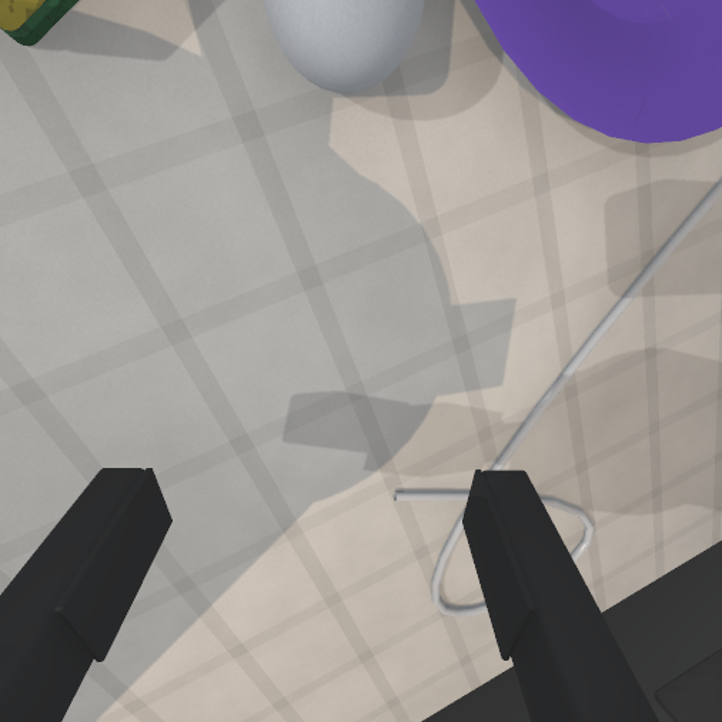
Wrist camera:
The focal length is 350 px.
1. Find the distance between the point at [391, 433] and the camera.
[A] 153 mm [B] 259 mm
A
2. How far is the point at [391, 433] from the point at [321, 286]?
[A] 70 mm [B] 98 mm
A
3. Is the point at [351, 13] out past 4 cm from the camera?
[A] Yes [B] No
A
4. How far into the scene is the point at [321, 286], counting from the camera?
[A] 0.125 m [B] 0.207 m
A
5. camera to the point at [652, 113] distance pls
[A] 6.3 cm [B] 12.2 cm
B
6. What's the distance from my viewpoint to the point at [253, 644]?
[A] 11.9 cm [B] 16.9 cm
B
